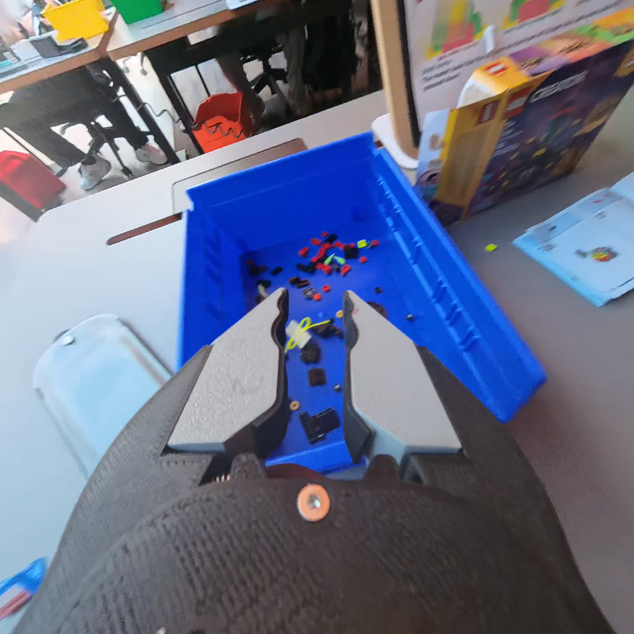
The point at (476, 618) — depth? Measure in cm. Format: JSON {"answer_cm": 3.8}
The point at (111, 406) — depth? Measure in cm. Format: JSON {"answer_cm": 28.4}
The point at (279, 279) — depth? Measure in cm. Format: JSON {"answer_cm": 33.6}
The point at (77, 613) — depth? Measure in cm. Format: JSON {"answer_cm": 3.8}
The point at (95, 118) — depth? Measure in cm. Format: JSON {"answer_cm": 185.9}
The point at (231, 237) — depth? Measure in cm. Format: JSON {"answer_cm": 34.7}
